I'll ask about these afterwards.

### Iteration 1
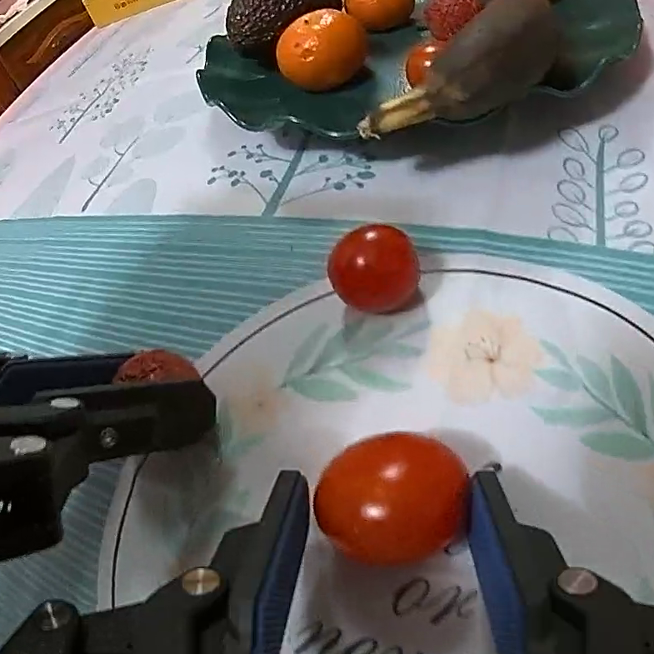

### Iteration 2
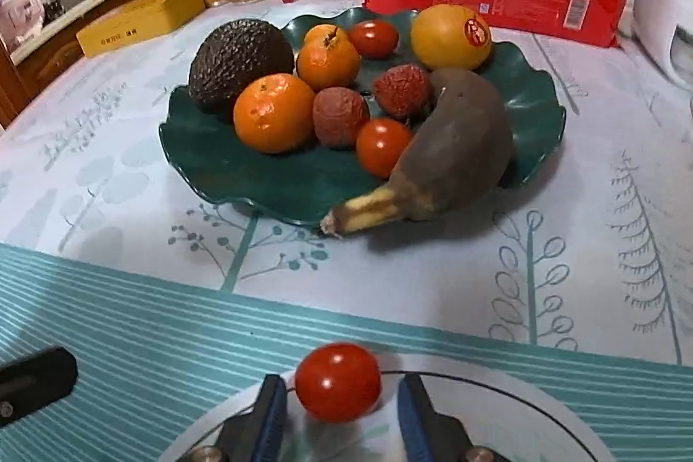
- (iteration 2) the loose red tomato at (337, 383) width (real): 1.1 inches
